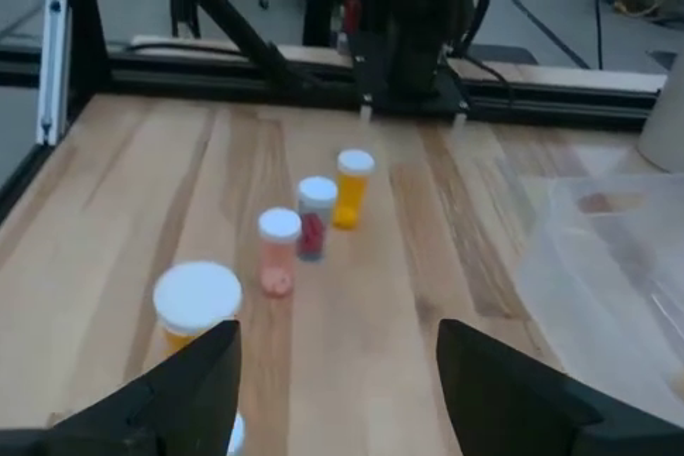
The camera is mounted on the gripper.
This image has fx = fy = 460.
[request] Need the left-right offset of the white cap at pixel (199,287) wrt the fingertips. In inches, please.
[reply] Left by 2 in
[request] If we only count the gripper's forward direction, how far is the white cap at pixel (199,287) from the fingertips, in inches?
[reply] 5 in
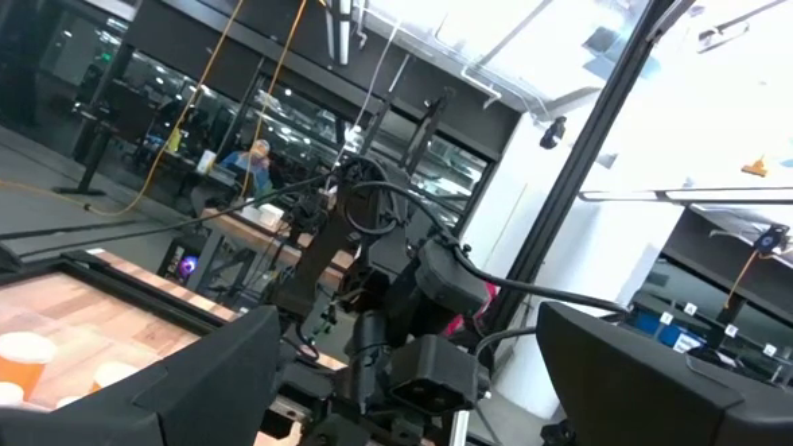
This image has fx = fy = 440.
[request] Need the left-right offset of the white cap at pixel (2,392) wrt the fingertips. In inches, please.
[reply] Left by 12 in
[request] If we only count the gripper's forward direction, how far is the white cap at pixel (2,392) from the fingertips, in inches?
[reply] 7 in
